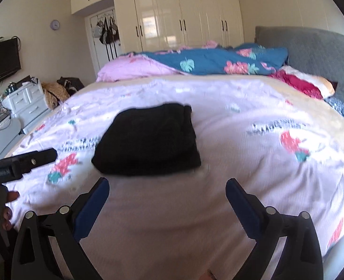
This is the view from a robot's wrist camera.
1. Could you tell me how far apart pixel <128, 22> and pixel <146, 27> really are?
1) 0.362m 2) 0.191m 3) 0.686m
1) 0.362m
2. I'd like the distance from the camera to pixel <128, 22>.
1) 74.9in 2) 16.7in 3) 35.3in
1) 74.9in
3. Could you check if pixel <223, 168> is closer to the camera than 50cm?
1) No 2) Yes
2) Yes
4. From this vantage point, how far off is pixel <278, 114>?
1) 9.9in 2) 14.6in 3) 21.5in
2) 14.6in
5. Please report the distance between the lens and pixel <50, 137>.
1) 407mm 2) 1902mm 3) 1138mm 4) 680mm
1) 407mm
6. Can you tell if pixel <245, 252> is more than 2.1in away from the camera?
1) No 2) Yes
2) Yes
